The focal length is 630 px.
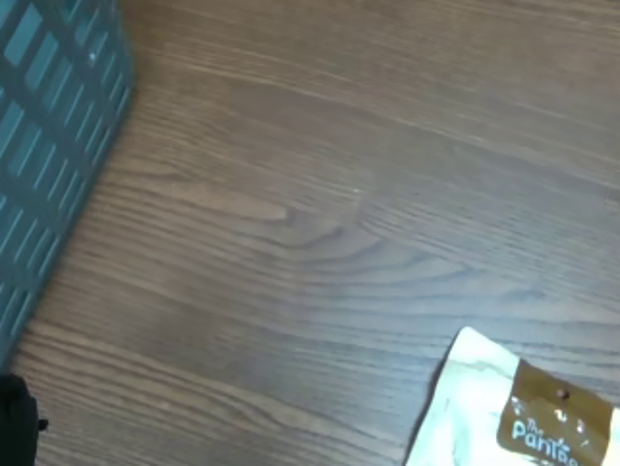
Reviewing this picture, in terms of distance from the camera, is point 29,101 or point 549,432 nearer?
point 29,101

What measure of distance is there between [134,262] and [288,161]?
0.125 meters

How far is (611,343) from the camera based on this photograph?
418 mm

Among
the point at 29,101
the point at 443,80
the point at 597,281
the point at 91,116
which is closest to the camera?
the point at 29,101

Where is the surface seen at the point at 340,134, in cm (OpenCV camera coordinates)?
(2.3, -7.2, 45.3)

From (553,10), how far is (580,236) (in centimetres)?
18.7

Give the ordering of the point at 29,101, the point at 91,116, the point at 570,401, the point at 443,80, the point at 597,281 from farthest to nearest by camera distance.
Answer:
the point at 443,80 > the point at 597,281 > the point at 570,401 > the point at 91,116 > the point at 29,101

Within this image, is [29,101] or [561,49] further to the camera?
[561,49]

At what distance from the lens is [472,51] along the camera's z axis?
1.540 feet

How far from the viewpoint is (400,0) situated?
0.480 meters

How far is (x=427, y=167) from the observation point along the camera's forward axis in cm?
44.8

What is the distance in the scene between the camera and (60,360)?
41.7 cm

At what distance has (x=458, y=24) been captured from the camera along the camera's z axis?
18.71 inches

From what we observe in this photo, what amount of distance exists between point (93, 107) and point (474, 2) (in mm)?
300

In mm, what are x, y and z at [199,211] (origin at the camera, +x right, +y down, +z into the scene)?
(-75, -15, 440)

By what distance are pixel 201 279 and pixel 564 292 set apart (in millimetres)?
248

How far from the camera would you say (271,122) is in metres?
0.455

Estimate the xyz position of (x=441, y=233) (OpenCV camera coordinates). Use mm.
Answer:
(93, 0, 436)

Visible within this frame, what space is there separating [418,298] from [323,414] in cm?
9.7

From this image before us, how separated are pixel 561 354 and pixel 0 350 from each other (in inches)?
13.52

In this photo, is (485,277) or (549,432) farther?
(485,277)

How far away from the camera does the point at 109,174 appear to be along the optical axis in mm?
446

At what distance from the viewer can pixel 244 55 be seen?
469 mm
